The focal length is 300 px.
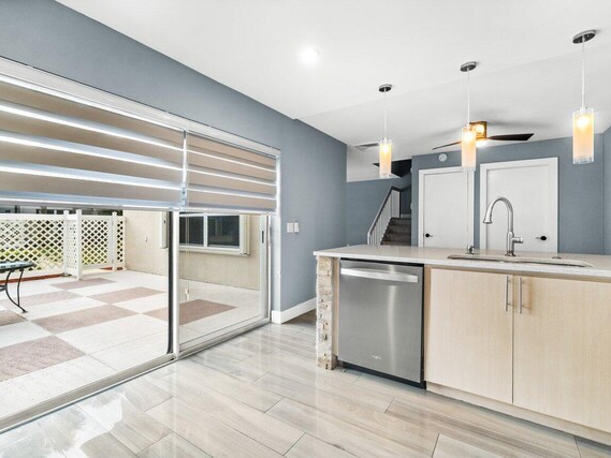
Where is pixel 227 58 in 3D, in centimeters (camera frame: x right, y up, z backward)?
(-63, 138, -244)

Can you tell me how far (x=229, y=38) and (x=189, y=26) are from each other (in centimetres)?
27

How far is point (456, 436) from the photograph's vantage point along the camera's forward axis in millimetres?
1703

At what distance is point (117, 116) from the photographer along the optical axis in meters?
2.13

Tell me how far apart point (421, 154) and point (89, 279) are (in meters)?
6.93

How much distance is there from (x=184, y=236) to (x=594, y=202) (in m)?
5.58

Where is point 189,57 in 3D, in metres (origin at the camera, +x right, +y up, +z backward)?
(-0.93, 1.38, -2.43)

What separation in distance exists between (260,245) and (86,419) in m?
2.25

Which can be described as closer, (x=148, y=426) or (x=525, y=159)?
(x=148, y=426)

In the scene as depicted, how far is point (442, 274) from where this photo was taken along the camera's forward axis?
205 centimetres

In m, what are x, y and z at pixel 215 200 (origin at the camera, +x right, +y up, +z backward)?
(-0.86, 0.27, -2.87)

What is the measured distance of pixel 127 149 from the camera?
2.17m

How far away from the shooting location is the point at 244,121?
3.16 metres

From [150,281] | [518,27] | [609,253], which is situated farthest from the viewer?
[150,281]

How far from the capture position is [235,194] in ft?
10.1

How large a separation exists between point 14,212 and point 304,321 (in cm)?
575

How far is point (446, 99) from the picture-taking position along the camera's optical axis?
320 centimetres

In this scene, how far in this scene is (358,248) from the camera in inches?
112

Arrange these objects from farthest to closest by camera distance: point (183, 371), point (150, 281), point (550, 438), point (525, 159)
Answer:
1. point (150, 281)
2. point (525, 159)
3. point (183, 371)
4. point (550, 438)

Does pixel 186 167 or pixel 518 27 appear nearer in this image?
pixel 518 27

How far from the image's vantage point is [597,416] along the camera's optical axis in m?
1.61

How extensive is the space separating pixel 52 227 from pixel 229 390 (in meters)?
6.07
